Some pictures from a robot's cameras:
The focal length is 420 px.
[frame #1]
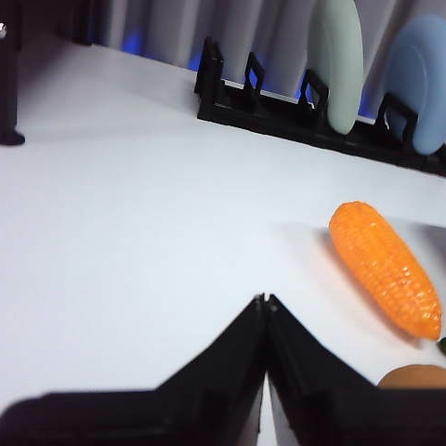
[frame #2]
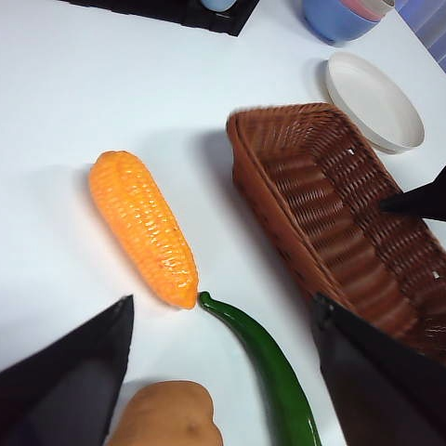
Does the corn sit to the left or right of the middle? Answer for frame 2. Left.
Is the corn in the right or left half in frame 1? Right.
